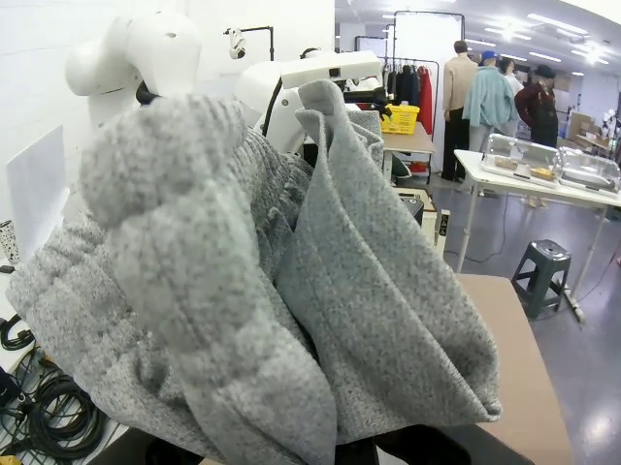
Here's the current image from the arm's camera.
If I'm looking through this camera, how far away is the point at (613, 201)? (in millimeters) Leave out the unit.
1354

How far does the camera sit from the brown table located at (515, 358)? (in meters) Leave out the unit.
0.568

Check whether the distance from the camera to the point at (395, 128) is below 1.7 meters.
No

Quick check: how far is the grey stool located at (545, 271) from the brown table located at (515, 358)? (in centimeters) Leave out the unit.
158.5

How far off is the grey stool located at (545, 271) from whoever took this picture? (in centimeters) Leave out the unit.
178.0

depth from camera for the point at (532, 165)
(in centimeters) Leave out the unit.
158.5

